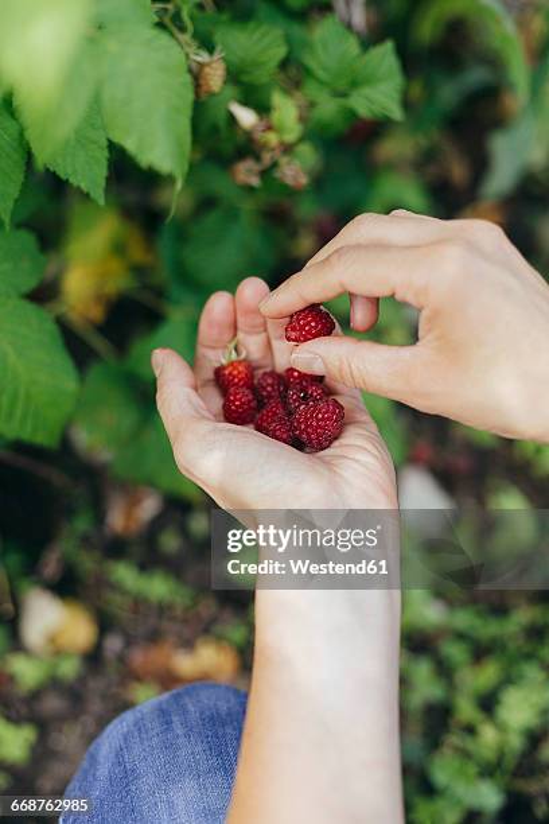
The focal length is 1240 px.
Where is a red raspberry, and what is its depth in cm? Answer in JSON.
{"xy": [318, 423], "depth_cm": 58.6}
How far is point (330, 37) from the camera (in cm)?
61.4
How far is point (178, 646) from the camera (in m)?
0.806
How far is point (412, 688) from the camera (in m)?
0.806
